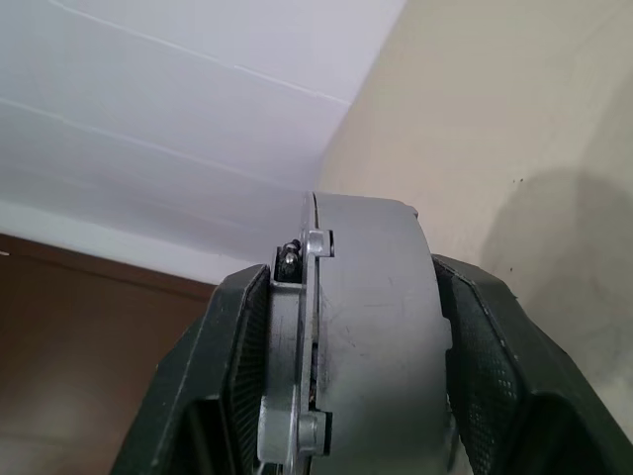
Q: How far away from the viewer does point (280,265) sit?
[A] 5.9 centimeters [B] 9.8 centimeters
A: B
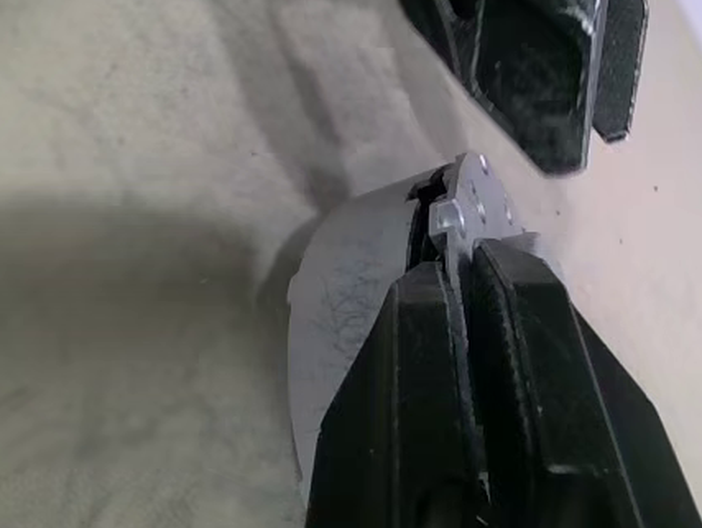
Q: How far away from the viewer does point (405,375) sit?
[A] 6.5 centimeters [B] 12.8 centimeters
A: A
